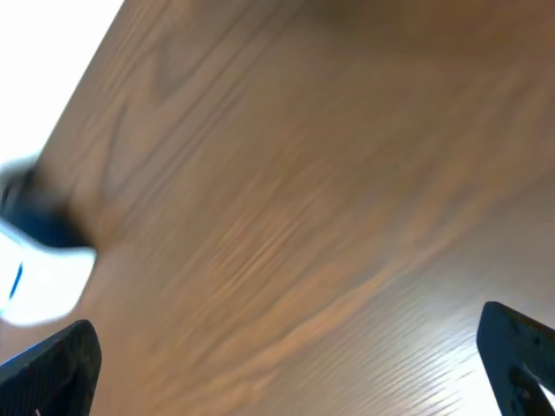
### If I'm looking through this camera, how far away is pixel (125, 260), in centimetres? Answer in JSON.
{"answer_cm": 38.4}

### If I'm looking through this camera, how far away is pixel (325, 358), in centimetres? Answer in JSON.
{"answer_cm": 29.9}

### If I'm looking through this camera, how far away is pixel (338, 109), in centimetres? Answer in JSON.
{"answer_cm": 27.7}

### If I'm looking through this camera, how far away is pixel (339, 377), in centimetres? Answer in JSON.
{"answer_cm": 29.5}

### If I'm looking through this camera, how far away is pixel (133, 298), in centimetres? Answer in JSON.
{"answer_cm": 38.4}

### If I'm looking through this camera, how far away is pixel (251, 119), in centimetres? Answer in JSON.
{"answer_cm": 30.8}

